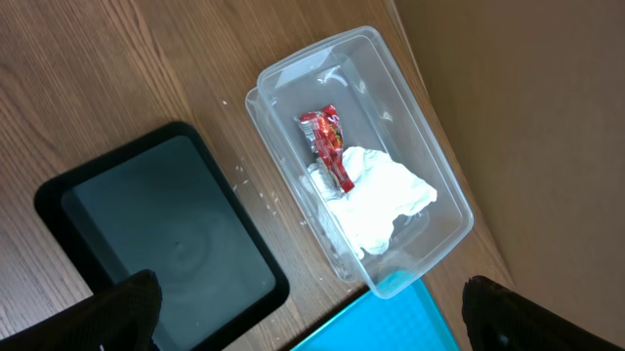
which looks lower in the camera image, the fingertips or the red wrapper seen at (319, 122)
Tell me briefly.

The fingertips are lower in the camera image.

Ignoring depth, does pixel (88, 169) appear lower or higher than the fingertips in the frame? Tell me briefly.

Pixel (88, 169) is higher in the frame.

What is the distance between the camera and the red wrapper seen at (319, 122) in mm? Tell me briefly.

Roughly 471 mm.

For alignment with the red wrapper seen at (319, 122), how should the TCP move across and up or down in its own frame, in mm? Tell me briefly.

Go 8 mm to the right and 64 mm down.

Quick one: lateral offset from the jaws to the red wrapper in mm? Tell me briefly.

8 mm to the right.

